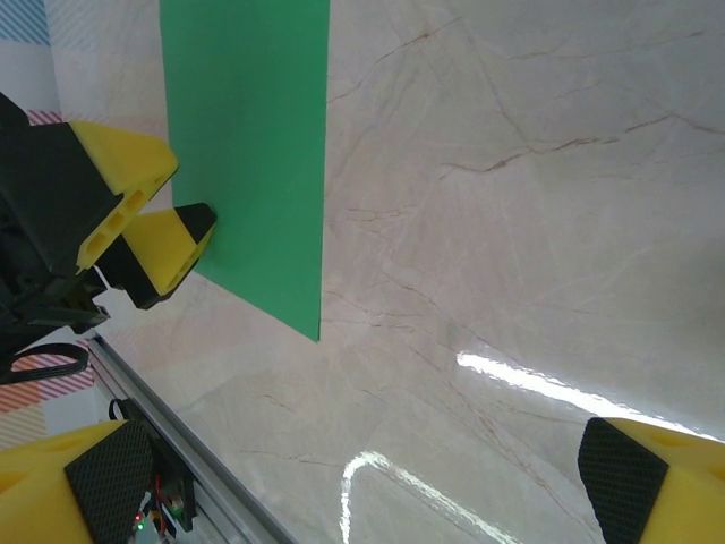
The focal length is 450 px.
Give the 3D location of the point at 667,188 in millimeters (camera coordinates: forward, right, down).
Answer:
(109, 77, -21)

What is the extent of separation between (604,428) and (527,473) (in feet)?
0.26

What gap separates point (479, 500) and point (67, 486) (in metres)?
0.15

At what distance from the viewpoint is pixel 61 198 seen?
167 millimetres

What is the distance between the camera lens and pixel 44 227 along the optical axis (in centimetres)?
16.4

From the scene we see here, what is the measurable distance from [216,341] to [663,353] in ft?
0.93

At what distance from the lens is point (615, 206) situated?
0.389 feet

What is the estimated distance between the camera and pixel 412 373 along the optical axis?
0.18 metres

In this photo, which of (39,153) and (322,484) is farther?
(322,484)

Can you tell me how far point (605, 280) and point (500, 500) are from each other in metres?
0.09

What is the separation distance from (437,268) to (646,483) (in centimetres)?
10.3

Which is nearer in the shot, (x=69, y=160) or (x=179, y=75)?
(x=69, y=160)

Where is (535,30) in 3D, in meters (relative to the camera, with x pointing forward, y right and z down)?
(0.126, 0.051, -0.070)

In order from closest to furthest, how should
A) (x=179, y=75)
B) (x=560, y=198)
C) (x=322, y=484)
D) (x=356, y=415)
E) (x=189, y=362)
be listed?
(x=560, y=198)
(x=356, y=415)
(x=322, y=484)
(x=179, y=75)
(x=189, y=362)

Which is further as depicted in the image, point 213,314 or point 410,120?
point 213,314

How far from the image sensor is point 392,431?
0.660ft

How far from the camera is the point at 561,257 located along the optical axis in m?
0.13

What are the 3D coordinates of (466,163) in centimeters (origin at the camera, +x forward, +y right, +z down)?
(15.0, 3.7, -3.7)

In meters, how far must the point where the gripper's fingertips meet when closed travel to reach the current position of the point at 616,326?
0.08

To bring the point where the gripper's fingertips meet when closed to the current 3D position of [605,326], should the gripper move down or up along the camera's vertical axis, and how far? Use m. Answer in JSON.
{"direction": "up", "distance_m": 0.020}

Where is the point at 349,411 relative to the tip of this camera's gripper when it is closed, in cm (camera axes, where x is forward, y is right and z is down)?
(13.0, -0.5, 3.4)

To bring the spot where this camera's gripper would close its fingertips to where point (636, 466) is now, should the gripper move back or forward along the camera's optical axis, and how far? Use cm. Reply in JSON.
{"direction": "back", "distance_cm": 1.8}

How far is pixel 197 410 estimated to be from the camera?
386mm

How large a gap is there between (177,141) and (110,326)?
367mm

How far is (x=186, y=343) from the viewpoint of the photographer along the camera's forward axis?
381 millimetres

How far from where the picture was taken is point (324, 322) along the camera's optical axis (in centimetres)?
22.6

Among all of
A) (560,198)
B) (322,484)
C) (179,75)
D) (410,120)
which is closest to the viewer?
(560,198)
